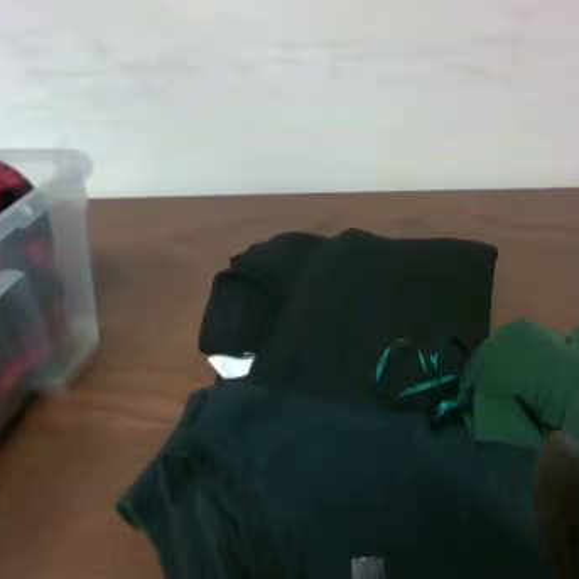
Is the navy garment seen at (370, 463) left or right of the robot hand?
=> right
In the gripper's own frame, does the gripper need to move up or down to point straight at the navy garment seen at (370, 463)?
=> down
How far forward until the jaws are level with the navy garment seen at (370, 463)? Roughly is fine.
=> 12 cm
